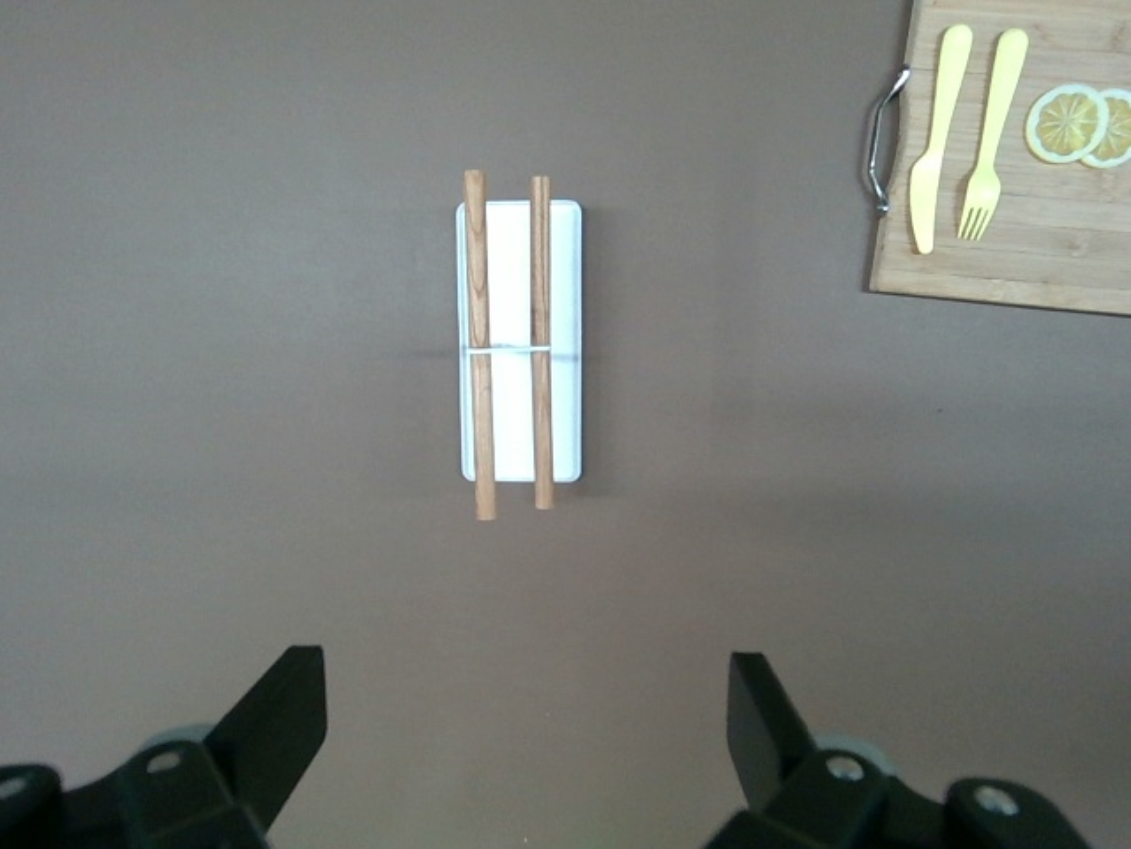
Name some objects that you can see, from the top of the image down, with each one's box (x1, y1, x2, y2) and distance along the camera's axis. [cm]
wooden serving tray: [869, 0, 1131, 315], 55.8 cm
yellow knife: [908, 25, 972, 255], 53.7 cm
yellow fork: [958, 28, 1029, 241], 55.1 cm
lemon slice: [1025, 83, 1108, 164], 54.4 cm
wooden stick: [463, 170, 497, 520], 45.4 cm
white rectangular tray: [456, 200, 581, 483], 55.7 cm

